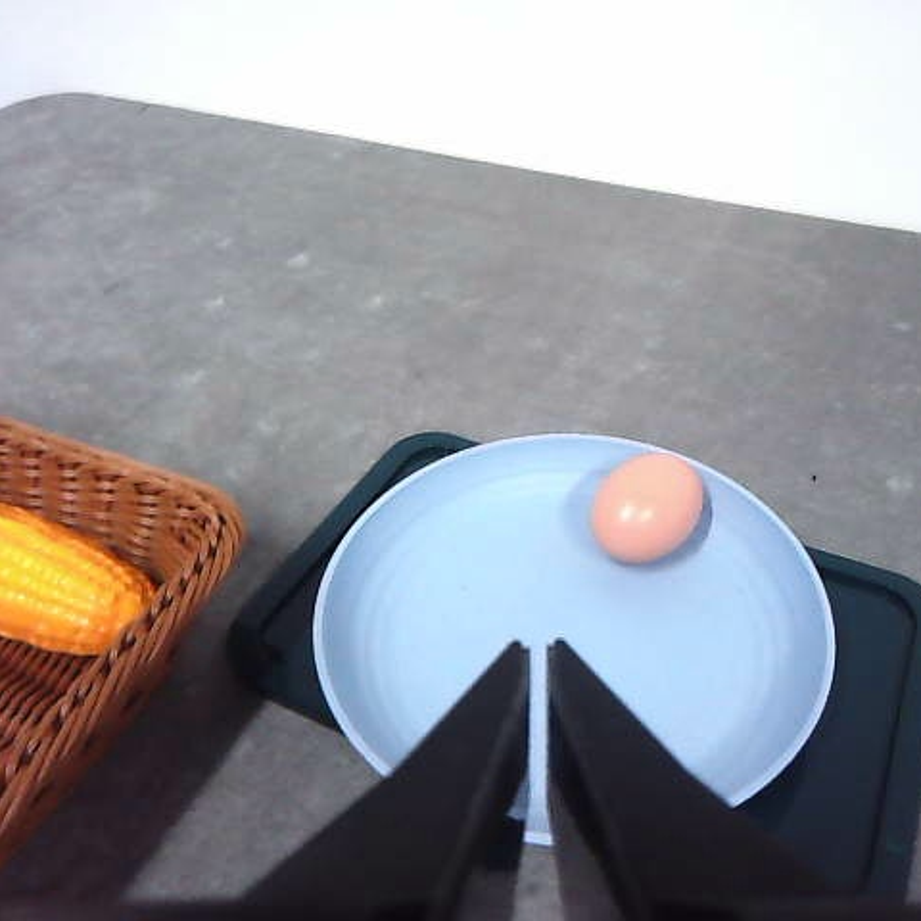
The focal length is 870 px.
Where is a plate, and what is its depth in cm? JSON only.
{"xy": [476, 555], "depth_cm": 38.5}
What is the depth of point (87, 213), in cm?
66.4
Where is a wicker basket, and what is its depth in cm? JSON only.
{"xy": [8, 718], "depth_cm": 32.5}
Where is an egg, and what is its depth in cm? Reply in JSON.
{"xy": [647, 503], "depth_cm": 36.3}
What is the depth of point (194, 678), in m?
0.351
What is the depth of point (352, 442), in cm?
46.1
